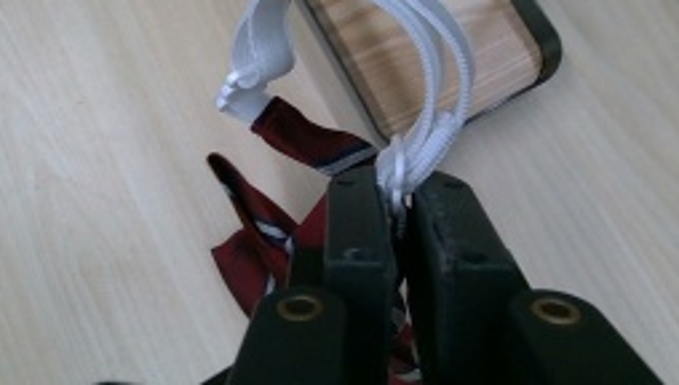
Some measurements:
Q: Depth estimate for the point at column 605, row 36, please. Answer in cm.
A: 30.5 cm.
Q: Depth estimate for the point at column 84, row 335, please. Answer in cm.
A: 29.0 cm.
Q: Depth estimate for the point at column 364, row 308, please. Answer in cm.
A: 7.8 cm.
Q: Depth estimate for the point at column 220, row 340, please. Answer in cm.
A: 29.2 cm.
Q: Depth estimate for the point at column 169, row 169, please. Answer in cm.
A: 29.8 cm.
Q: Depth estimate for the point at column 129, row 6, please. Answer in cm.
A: 30.4 cm.
